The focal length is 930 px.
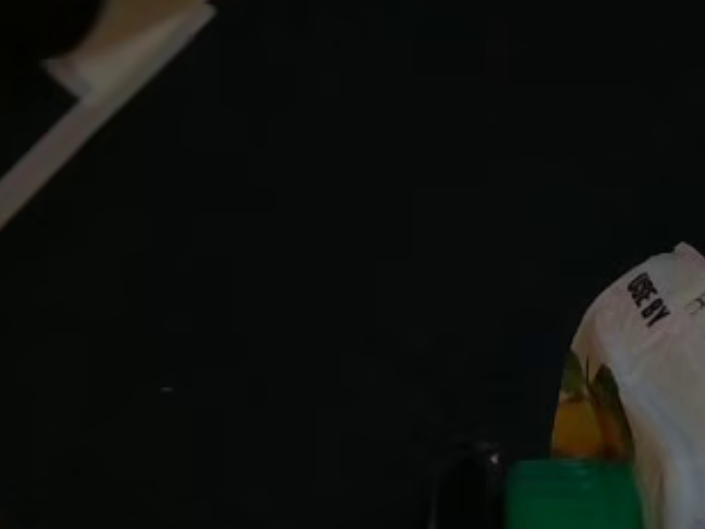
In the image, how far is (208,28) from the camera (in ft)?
2.474

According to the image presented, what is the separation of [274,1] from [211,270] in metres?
0.217

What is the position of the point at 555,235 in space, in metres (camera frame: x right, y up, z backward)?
(0.144, 0.020, -0.646)

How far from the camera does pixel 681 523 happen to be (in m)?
0.072

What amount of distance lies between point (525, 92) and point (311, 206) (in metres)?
0.179

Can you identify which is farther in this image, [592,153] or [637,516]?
[592,153]

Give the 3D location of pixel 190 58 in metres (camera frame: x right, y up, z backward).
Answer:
(-0.124, 0.161, -0.753)

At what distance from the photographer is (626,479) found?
82mm

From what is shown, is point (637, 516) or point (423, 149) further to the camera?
point (423, 149)

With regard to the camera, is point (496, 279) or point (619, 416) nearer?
point (619, 416)

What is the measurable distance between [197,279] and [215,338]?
0.047 metres

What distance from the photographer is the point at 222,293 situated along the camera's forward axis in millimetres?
702

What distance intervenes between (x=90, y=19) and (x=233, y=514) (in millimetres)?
411

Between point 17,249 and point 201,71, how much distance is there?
197 mm

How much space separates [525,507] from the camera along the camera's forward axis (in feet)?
0.267

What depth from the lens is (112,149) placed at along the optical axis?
0.752 metres

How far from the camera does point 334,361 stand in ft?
2.201

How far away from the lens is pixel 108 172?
748mm

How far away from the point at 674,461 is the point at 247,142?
66.4cm

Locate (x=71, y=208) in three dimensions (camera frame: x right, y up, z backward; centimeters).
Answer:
(-21.2, 4.2, -74.9)

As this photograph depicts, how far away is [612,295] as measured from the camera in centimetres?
9.9
